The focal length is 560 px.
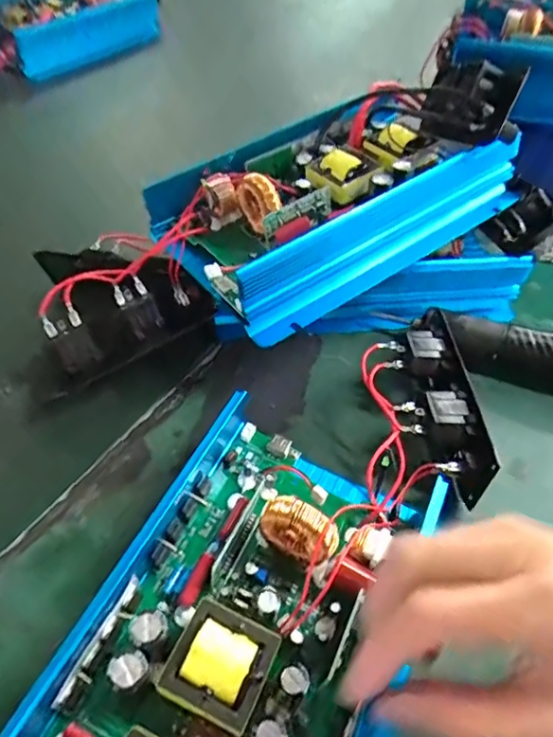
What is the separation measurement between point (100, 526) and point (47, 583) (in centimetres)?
4.2

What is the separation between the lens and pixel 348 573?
29.7 centimetres

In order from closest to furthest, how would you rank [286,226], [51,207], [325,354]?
[286,226]
[325,354]
[51,207]

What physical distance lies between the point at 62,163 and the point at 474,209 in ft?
2.659

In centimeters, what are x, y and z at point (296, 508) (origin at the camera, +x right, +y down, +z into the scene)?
(1.1, 7.6, 30.4)

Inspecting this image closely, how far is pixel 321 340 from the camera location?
45.4cm

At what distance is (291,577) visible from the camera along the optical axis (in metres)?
0.318

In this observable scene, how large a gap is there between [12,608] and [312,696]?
0.170 metres

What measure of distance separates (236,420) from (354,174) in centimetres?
19.9

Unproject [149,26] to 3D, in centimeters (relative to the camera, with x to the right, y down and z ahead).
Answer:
(-18.4, -49.4, 81.1)

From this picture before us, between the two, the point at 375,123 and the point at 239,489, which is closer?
the point at 239,489

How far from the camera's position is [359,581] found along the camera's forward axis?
11.61 inches

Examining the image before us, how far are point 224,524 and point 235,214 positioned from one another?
0.233 metres

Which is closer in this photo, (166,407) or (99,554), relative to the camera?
(99,554)

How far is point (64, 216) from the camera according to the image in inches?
42.41

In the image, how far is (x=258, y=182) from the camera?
0.397 m

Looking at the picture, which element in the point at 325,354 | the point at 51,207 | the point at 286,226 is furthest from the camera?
the point at 51,207

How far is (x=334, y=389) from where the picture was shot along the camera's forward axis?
16.79 inches

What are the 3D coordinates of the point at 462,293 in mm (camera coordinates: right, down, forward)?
(158, -64, 478)

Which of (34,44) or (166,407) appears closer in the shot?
(166,407)

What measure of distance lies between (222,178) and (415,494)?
0.265 metres

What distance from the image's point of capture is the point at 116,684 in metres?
0.248

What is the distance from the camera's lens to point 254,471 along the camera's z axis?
35.4 centimetres
